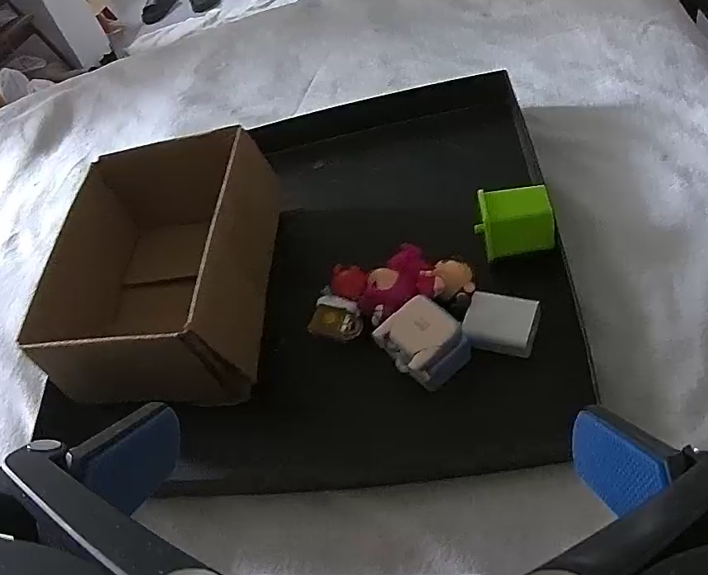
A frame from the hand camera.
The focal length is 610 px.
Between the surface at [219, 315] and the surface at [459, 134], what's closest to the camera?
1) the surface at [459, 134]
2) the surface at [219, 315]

2

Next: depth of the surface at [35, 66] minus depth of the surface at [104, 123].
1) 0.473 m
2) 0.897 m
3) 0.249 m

2

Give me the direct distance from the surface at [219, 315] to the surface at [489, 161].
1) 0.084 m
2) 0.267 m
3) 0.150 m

2

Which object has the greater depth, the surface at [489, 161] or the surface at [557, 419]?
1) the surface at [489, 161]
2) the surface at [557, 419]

1

